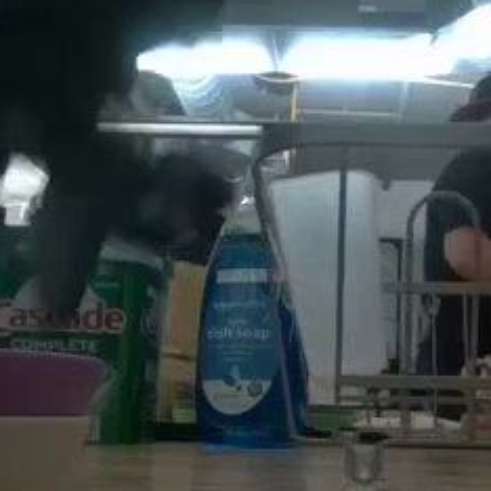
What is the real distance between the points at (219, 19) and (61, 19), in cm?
5.4
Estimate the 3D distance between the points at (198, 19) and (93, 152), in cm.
6.3
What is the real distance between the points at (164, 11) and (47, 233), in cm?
9.0
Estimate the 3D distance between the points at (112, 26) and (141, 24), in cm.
1.1
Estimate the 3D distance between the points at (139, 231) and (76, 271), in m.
0.09
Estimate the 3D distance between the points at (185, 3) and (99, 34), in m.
0.04
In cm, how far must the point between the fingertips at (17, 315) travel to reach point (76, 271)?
2.6
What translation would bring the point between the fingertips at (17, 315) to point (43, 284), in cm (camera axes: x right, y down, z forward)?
-0.1, -1.2, 2.3
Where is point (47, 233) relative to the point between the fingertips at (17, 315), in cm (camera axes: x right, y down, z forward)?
-0.6, -3.2, 3.8
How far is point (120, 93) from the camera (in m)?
0.26
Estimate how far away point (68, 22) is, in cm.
23.7
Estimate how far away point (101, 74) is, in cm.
25.6
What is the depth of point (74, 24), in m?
0.24
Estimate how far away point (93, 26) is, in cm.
23.8
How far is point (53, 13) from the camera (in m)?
0.23
